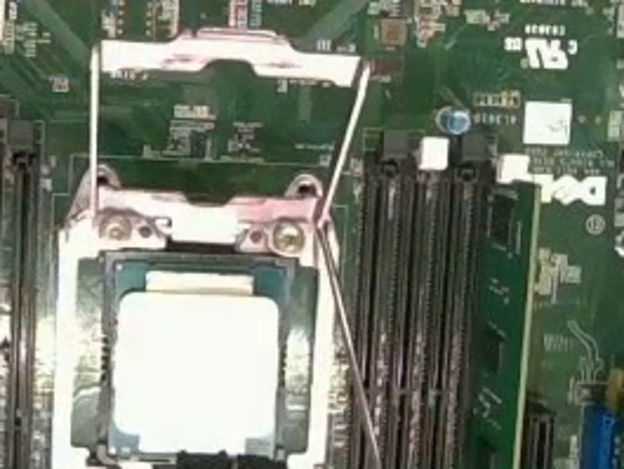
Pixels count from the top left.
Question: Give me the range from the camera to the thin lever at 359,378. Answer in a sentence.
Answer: Its depth is about 26.5 cm.

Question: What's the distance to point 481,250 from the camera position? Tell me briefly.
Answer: Maybe 26.4 cm.

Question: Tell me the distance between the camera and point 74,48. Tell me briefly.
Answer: Depth: 24.1 cm.

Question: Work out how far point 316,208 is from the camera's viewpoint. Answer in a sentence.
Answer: The depth is 24.6 cm.

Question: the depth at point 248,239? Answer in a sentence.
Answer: I'd estimate 25.2 cm.

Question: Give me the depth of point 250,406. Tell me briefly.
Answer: Looks like 25.8 cm.

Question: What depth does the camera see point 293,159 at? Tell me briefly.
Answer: About 25.7 cm.

